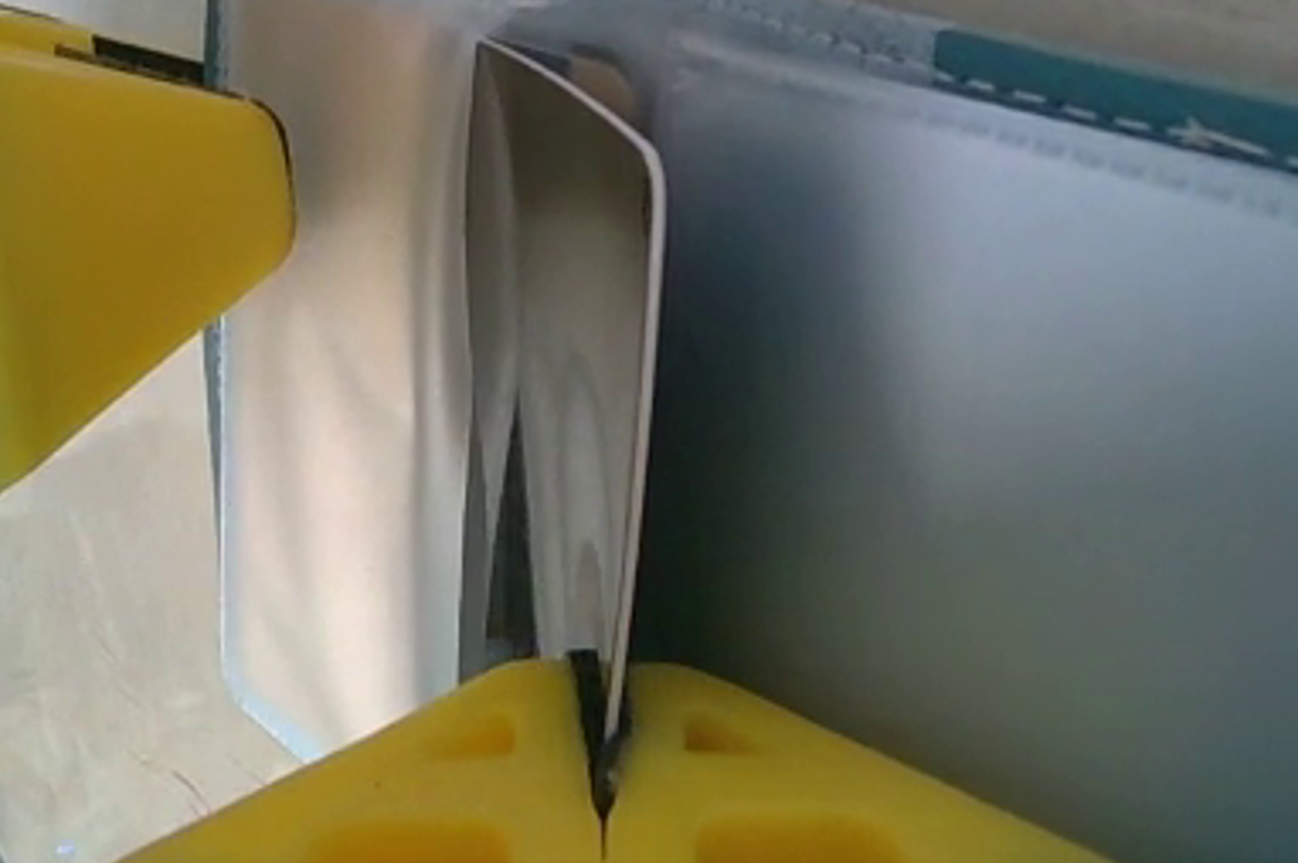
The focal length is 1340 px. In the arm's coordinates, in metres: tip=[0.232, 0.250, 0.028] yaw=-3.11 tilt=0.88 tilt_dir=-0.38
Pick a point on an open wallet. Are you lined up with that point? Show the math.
Open wallet: pixel (1143, 439)
Going straight down, the gripper lands at: (739, 678)
Gap right in the picture: about 0.031 m
Gap up in the picture: about 0.025 m
Picture right, in the arm's axes = (cos(yaw), sin(yaw)) = (cos(-3.11), sin(-3.11)) = (-1.000, -0.032)
Picture up, in the arm's axes = (-sin(yaw), cos(yaw)) = (0.032, -1.000)
Move = gap right * picture right + gap up * picture up = 0.031 * (-1.000, -0.032) + 0.025 * (0.032, -1.000) = (-0.030, -0.026) m
New position = tip + move = (0.232, 0.250) + (-0.030, -0.026) = (0.202, 0.224) m
Distance to move = sqrt((-0.030)^2 + (-0.026)^2) = 0.040 m
Lined up (within 0.02 m)? 0.040 >= 0.02, so no
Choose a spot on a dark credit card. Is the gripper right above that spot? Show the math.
Dark credit card: pixel (572, 372)
Going straight down, the gripper lands at: (739, 678)
Gap right in the picture: about -0.013 m
Gap up in the picture: about 0.022 m
Picture right, in the arm's axes = (cos(yaw), sin(yaw)) = (cos(-3.11), sin(-3.11)) = (-1.000, -0.032)
Picture up, in the arm's axes = (-sin(yaw), cos(yaw)) = (0.032, -1.000)
Move = gap right * picture right + gap up * picture up = -0.013 * (-1.000, -0.032) + 0.022 * (0.032, -1.000) = (0.014, -0.022) m
New position = tip + move = (0.232, 0.250) + (0.014, -0.022) = (0.246, 0.228) m
Distance to move = sqrt(0.014^2 + (-0.022)^2) = 0.026 m
Lined up (within 0.02 m)? 0.026 >= 0.02, so no
